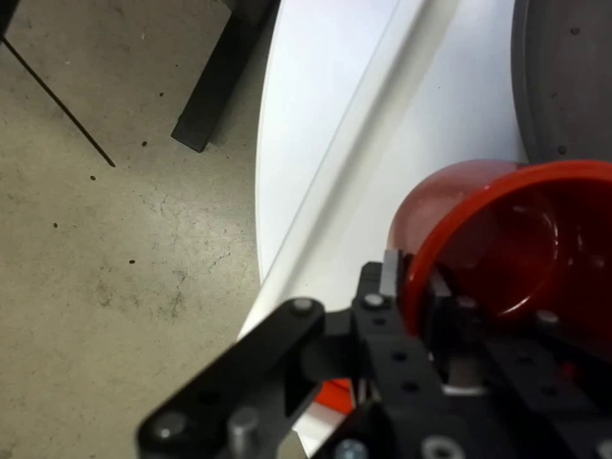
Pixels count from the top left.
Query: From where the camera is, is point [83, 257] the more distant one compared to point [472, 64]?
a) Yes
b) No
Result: a
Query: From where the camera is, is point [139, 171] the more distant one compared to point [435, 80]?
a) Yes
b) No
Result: a
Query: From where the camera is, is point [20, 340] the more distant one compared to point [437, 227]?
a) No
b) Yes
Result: b
